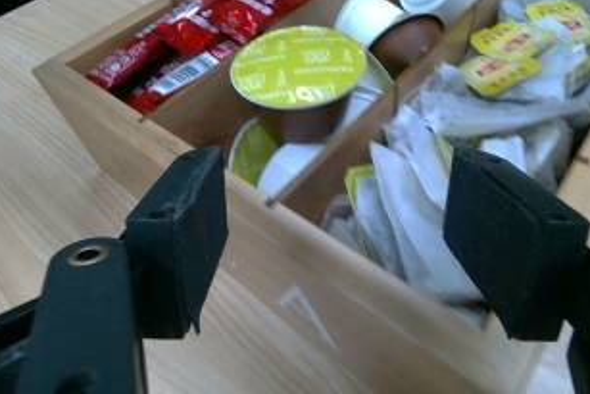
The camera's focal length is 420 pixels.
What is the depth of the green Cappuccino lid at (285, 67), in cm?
16.7
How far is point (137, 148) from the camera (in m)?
0.158
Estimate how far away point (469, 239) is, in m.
0.087
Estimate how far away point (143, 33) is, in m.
0.209
